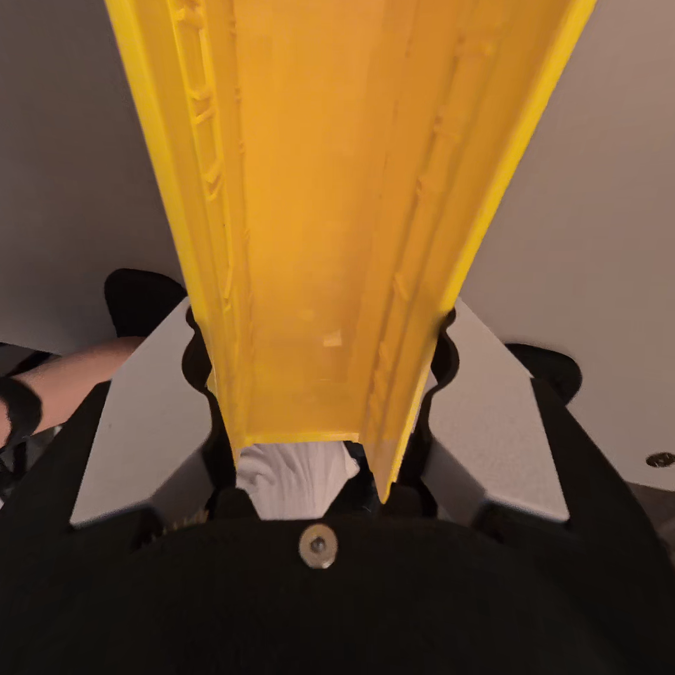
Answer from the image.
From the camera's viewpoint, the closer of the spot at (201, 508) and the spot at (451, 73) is the spot at (201, 508).
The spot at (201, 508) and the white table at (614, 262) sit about 42 centimetres from each other.
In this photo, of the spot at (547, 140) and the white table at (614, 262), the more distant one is the white table at (614, 262).
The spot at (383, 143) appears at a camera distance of 18 centimetres.
